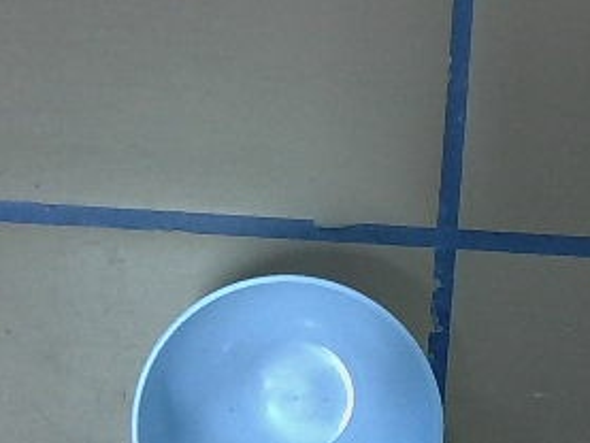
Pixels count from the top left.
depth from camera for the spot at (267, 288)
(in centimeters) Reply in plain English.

46.8 cm.

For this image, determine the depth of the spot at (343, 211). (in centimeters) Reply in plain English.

Roughly 48.9 cm from the viewpoint.

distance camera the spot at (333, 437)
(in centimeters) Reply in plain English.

About 49.7 cm from the camera.

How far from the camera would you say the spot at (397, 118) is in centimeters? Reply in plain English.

48.0 cm or so.

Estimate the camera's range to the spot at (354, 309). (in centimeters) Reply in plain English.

Close to 46.7 cm.

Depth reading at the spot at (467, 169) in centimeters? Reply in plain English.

47.9 cm.

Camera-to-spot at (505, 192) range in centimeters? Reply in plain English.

It's roughly 47.9 cm from the lens.

